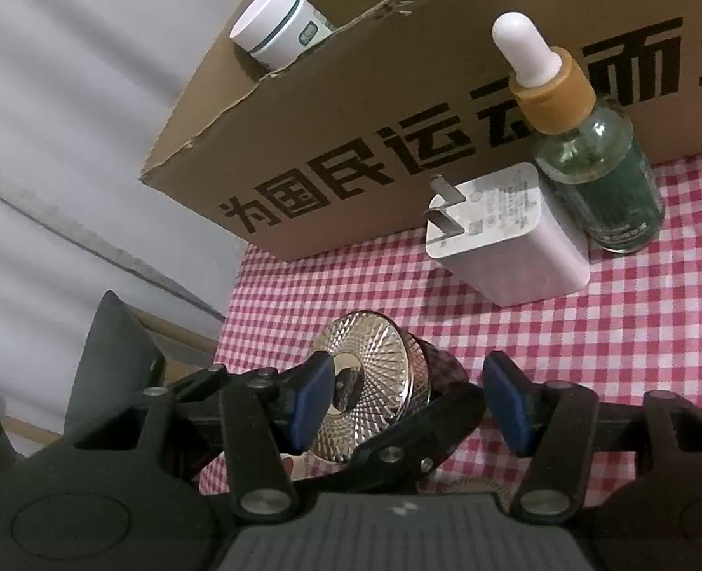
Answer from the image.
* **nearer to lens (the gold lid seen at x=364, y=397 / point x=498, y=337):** the gold lid seen at x=364, y=397
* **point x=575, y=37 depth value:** 11.0 cm
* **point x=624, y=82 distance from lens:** 12.0 cm
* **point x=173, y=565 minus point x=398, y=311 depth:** -17.9 cm
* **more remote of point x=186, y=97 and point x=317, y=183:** point x=186, y=97
